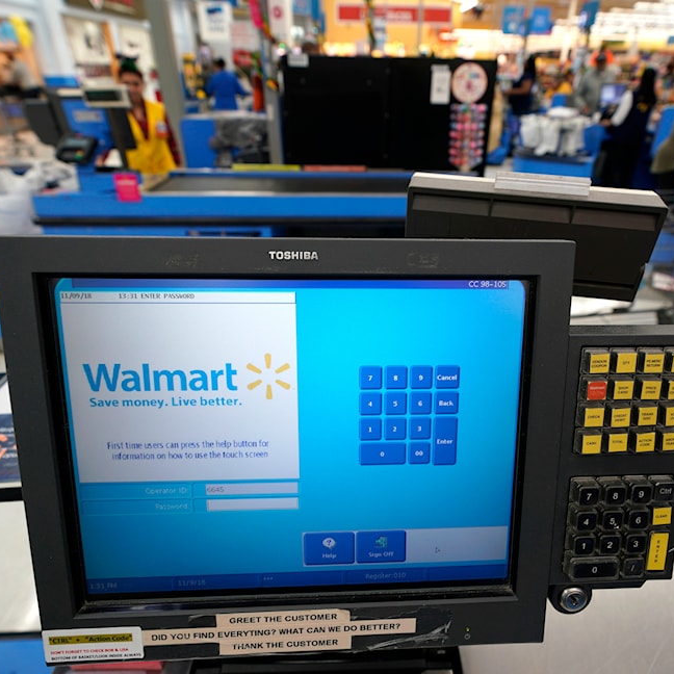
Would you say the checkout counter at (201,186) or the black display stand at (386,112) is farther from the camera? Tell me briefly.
That's the black display stand.

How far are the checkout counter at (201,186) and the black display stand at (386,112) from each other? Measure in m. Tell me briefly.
1.04 meters

